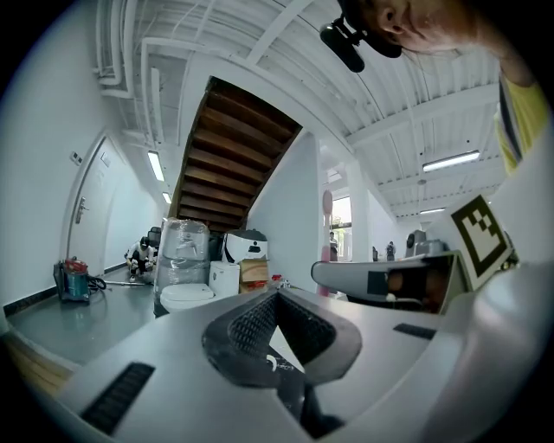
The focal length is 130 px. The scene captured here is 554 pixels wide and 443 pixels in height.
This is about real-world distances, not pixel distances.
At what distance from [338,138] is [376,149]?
0.972 meters

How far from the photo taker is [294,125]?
5.224 feet

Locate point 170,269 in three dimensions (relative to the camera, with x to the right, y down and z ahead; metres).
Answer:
(-1.101, 0.487, 1.091)

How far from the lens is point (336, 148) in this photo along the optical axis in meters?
1.690

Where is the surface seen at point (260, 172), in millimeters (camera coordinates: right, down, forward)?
(-268, -820, 2049)

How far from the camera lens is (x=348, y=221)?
17.020 ft

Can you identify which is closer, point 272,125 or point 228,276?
point 228,276

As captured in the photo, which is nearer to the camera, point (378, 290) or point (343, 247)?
point (378, 290)

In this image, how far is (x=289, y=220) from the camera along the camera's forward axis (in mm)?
1634

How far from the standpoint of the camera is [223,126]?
1358 mm

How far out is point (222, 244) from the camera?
1747mm

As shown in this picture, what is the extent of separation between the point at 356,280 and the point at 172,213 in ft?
8.766

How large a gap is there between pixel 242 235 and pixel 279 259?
1.819 feet

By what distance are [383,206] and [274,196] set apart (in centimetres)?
369.9

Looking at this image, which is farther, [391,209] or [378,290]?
[391,209]

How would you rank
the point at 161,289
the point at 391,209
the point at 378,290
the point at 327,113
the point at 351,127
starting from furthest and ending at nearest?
1. the point at 391,209
2. the point at 351,127
3. the point at 327,113
4. the point at 161,289
5. the point at 378,290

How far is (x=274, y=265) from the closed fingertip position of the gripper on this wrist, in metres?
1.679

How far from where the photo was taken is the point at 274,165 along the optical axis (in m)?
1.904

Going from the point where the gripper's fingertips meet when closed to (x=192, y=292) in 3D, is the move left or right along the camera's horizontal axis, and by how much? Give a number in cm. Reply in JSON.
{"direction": "left", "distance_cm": 71.5}

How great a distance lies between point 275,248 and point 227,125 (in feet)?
5.638

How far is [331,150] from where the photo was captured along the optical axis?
1.741m

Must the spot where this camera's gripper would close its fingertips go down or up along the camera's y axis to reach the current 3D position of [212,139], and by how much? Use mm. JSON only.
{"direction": "up", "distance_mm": 1133}

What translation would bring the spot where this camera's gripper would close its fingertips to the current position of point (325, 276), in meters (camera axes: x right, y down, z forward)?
(0.043, 0.003, 0.017)

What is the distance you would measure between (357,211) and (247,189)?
1807mm

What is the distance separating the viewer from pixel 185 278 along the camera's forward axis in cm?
116.4

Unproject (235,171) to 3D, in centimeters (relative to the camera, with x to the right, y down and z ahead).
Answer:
(-60.6, -76.1, 183.2)

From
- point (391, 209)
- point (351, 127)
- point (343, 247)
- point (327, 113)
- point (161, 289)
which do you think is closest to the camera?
point (161, 289)
